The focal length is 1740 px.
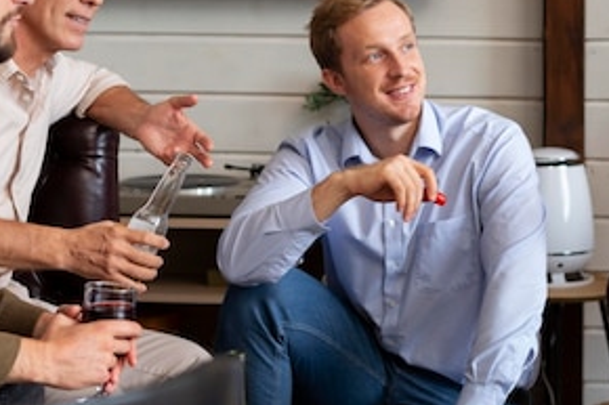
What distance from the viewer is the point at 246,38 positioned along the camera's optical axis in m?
4.48

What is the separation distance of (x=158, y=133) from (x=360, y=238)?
1.38 feet

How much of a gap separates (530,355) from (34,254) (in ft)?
2.88

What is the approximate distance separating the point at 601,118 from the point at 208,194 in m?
0.99

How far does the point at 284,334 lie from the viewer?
10.1 ft

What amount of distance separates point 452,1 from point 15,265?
1719 mm

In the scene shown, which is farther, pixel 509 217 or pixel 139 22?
pixel 139 22

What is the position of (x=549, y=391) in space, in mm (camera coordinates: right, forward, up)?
(576, 4072, -445)

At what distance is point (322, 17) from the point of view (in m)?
3.23

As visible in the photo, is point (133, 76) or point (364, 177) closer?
point (364, 177)

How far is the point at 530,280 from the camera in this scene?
3.04 meters

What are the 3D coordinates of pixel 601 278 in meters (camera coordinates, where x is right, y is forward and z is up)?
(0.70, 4.09, -0.18)

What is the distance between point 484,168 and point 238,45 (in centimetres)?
147

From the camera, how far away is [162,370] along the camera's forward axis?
9.92 feet

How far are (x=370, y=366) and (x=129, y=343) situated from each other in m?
0.89

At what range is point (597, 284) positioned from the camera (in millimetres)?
3976

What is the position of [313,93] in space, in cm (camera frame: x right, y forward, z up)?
(2, 442, 28)

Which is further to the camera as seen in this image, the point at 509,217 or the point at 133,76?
the point at 133,76

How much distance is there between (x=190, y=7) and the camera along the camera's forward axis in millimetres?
4514

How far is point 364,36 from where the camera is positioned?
10.3 feet

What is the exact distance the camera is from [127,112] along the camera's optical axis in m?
3.30
